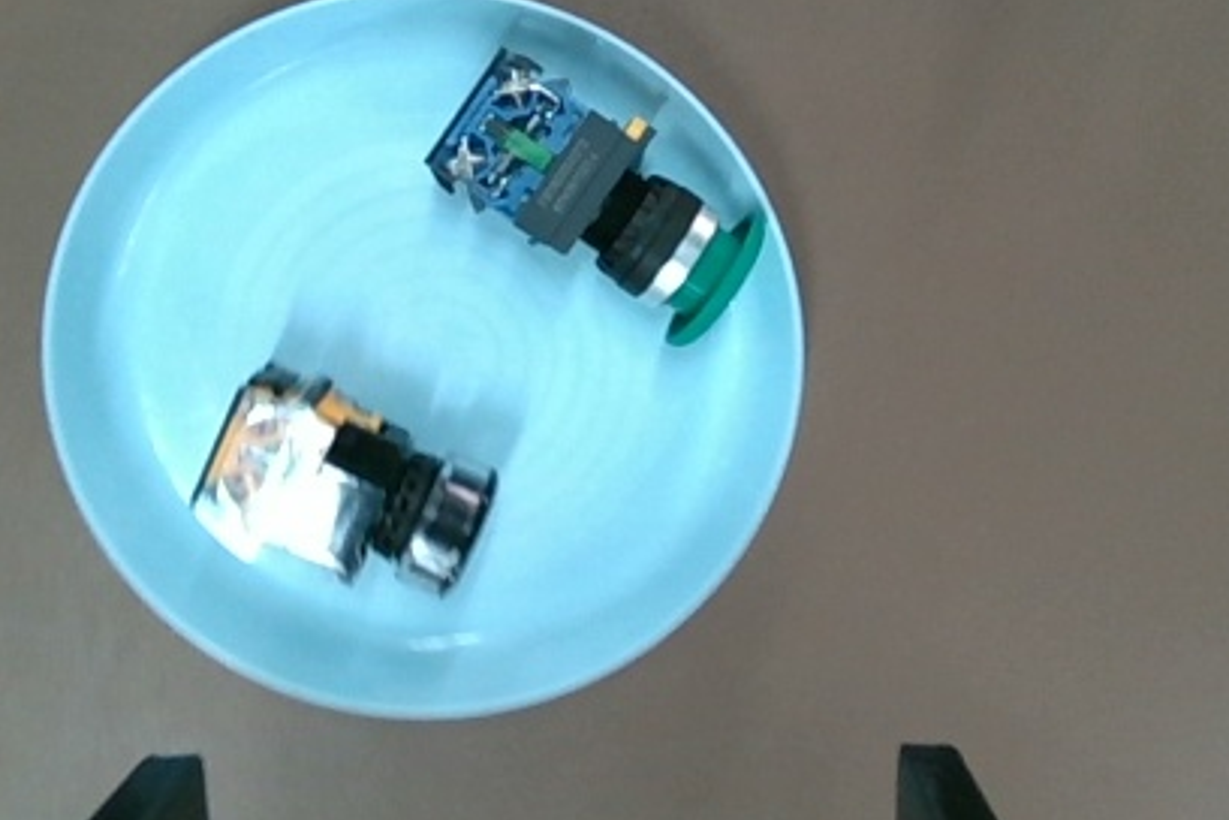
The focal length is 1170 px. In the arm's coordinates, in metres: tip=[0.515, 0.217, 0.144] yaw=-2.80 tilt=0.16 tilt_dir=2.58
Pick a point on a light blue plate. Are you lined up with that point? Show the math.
Light blue plate: at (257, 221)
Spot straight below the gripper: (537, 446)
Offset right in the image ~ -0.068 m
Offset up in the image ~ 0.062 m
Image right, in the arm's axes = (cos(yaw), sin(yaw)) = (cos(-2.80), sin(-2.80)) = (-0.942, -0.335)
Image up, in the arm's axes = (-sin(yaw), cos(yaw)) = (0.335, -0.942)
Move = offset right * image right + offset up * image up = -0.068 * (-0.942, -0.335) + 0.062 * (0.335, -0.942) = (0.085, -0.036) m
Target = tip + move = (0.515, 0.217) + (0.085, -0.036) = (0.600, 0.181) m
Length of the move = sqrt(0.085**2 + (-0.036)**2) = 0.092 m
Lined up (within 0.02 m)? 0.092 >= 0.02, so no
